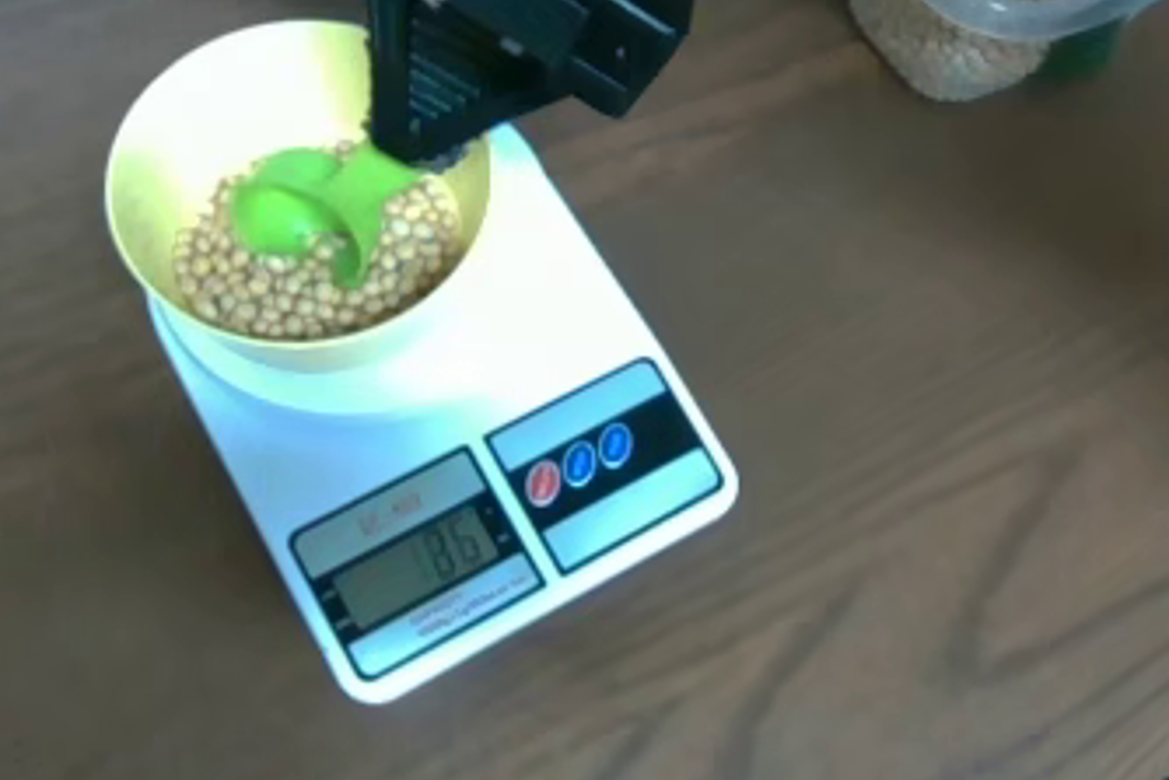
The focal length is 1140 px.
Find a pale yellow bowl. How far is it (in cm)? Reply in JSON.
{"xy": [264, 89], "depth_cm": 37.8}
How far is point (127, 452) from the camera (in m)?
0.393
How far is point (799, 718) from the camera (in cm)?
38.2
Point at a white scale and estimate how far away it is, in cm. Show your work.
Position in the image: (467, 473)
Edge pixels: (254, 514), (631, 306)
Span in pixels = sqrt((631 - 254)**2 + (514 - 306)**2) = 431 px
Physical span ~ 14.8 cm
Depth = focal length * physical span / span in pixels = 1140 * 14.8 / 431 = 39.1 cm
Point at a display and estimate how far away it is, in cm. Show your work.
Position in the image: (442, 550)
Edge pixels: (344, 606), (485, 528)
Span in pixels = sqrt((485 - 344)**2 + (606 - 528)**2) = 161 px
Physical span ~ 5.2 cm
Depth = focal length * physical span / span in pixels = 1140 * 5.2 / 161 = 36.8 cm
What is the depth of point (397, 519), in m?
0.373
